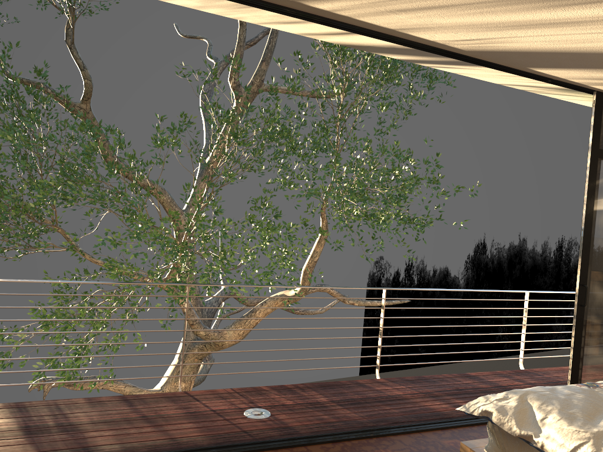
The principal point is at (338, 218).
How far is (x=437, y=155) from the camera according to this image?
297 inches

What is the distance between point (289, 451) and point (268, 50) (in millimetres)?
9420

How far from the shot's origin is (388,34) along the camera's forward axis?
3.16 metres

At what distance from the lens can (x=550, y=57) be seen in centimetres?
310

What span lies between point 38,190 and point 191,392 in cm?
373

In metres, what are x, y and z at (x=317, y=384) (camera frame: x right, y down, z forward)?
(-0.16, 1.32, 4.13)

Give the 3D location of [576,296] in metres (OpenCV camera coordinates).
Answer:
(1.83, 0.60, 3.99)

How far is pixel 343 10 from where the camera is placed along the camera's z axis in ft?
9.04

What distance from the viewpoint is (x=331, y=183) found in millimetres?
8247

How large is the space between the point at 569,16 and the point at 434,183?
444 cm

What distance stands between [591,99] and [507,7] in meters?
2.69

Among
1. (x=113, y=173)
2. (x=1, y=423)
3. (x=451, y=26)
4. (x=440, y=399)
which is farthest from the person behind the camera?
(x=113, y=173)

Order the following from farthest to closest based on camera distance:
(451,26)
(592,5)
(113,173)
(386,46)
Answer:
(113,173)
(386,46)
(451,26)
(592,5)

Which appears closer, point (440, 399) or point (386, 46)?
point (386, 46)

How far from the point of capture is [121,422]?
3127mm

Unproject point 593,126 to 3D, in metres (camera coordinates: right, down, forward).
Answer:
(1.95, -0.70, 3.97)

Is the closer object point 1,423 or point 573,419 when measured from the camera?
point 573,419

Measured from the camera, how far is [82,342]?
6.42 m

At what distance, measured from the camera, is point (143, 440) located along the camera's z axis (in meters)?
2.92

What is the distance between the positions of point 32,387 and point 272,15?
10.1m

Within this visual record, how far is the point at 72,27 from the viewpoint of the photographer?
8731 millimetres

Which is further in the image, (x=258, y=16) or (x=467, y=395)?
(x=467, y=395)

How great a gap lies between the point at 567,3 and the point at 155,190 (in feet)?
33.5
